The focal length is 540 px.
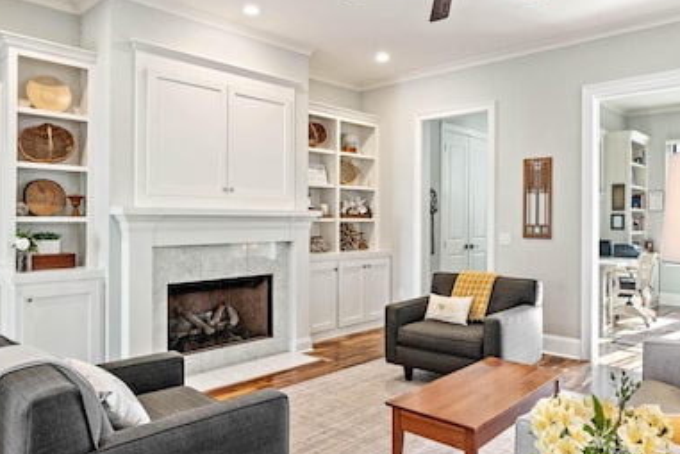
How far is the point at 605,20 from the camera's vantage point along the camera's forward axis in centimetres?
443

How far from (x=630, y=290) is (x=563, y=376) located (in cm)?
336

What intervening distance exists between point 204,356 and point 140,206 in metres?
1.38

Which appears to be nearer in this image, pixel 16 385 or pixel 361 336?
pixel 16 385

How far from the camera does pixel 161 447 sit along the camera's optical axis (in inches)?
72.8

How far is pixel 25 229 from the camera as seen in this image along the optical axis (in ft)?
13.8

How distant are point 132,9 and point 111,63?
461 millimetres

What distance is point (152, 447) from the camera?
1831 mm

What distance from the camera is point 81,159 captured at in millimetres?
4348

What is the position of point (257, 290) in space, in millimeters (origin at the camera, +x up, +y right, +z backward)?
(-607, -779, -5224)

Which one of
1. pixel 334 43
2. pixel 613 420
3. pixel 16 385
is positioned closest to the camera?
pixel 613 420

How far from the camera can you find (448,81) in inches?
232

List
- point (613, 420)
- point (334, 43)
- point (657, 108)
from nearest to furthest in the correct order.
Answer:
1. point (613, 420)
2. point (334, 43)
3. point (657, 108)

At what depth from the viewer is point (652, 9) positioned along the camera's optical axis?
165 inches

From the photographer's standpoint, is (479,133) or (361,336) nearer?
(361,336)

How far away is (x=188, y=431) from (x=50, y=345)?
2.51m

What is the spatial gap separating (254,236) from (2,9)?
8.31 feet

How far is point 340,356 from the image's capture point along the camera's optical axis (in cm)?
507

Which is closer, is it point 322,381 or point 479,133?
point 322,381

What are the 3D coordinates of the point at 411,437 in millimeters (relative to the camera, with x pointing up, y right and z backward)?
(-1243, 428, -3194)

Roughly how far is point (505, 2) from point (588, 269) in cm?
243

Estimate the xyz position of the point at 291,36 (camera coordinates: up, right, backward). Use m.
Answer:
(1.77, -0.44, -5.00)

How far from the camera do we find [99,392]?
197 cm
